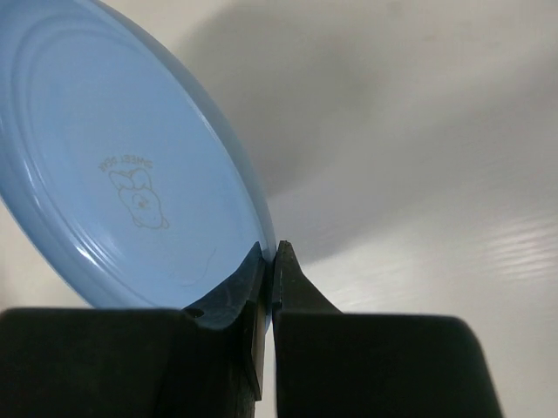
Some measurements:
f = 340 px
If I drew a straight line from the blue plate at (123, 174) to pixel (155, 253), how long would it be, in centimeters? 4.8 cm
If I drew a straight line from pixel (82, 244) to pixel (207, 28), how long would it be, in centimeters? 17.6 cm
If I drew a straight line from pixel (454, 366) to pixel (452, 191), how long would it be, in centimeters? 22.6 cm
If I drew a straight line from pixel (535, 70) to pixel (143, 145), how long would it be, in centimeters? 22.7 cm
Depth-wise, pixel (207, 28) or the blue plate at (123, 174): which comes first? the blue plate at (123, 174)
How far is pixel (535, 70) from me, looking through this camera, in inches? 8.0 in
